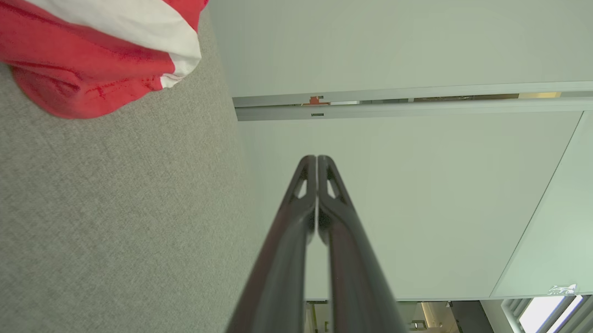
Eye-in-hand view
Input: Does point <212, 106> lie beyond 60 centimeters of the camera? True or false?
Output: false
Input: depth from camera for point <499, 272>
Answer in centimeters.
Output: 102.5 centimeters
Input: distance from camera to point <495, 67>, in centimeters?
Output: 62.8 centimeters
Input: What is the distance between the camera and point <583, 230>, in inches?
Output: 33.7 inches
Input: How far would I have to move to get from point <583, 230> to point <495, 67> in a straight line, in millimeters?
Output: 715 millimeters
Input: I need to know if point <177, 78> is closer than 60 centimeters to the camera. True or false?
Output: true
